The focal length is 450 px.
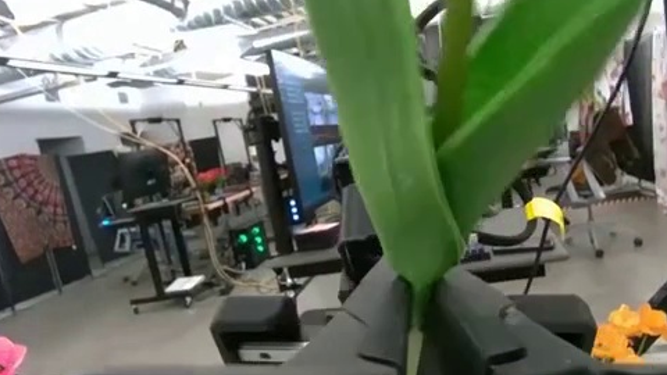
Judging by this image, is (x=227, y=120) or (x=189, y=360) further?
(x=227, y=120)

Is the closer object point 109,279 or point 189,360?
point 189,360

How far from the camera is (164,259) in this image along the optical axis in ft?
15.336

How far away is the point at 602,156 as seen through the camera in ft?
10.951

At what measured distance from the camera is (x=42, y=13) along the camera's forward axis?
443.1 centimetres

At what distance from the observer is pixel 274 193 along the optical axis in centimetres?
130.5

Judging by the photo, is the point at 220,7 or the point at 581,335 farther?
the point at 220,7

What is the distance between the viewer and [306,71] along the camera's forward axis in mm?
1338

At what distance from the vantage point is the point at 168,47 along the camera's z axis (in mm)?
5109

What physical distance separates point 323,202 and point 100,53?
449.9cm

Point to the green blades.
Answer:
(385, 128)

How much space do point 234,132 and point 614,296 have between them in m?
4.390

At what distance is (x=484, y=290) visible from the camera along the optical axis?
79mm

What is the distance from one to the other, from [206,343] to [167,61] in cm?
334.7

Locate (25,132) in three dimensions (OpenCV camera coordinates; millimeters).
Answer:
(-3288, -583, 5138)

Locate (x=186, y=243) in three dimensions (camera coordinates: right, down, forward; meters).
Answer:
(-1.490, 0.582, 4.754)

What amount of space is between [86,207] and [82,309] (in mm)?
1215

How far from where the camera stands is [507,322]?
0.219ft
